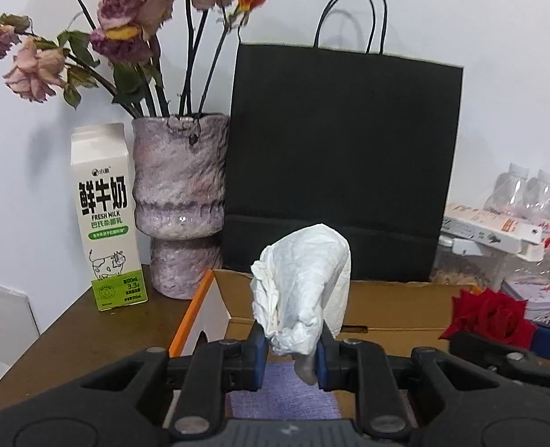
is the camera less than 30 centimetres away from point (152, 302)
Nope
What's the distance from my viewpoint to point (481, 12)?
35.3 centimetres
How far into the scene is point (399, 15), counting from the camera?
38.2 centimetres
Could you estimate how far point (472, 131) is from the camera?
41.9 centimetres
